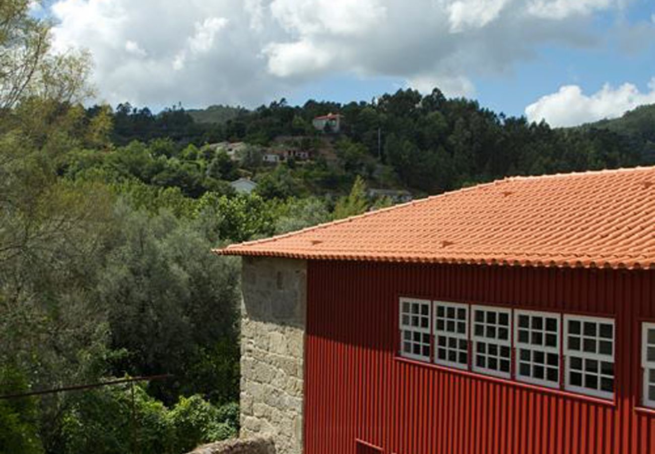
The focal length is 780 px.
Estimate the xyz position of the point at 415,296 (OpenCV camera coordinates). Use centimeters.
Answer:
(137, 108, 1215)

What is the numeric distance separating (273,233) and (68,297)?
1884 centimetres

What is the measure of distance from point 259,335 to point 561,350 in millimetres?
7826

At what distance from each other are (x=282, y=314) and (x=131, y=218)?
45.9ft

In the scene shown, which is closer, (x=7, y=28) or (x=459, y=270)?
(x=459, y=270)

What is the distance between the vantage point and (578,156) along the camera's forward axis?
259ft

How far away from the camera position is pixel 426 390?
39.3 ft

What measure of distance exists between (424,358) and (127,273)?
53.5 ft

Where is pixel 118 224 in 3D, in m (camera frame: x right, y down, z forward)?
(-7.12, -0.08, 26.64)

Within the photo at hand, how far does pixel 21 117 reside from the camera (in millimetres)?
15680

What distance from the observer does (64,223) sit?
1717 centimetres

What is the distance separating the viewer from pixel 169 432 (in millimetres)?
21047

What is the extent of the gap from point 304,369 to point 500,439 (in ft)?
16.6

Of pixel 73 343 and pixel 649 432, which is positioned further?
pixel 73 343

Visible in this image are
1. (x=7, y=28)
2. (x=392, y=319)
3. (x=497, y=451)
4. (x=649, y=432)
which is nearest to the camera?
(x=649, y=432)

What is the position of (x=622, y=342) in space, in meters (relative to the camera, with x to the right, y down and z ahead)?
(3.41, 1.33, 9.06)

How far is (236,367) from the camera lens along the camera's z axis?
27.0 m

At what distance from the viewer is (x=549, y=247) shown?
10.1 m

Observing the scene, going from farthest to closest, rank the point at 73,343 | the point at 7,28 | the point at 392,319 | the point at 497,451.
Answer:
the point at 73,343 > the point at 7,28 > the point at 392,319 > the point at 497,451

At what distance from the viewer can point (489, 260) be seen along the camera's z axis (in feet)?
33.3

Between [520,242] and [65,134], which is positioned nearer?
[520,242]

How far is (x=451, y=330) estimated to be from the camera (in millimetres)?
11625

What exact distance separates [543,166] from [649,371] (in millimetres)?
73527
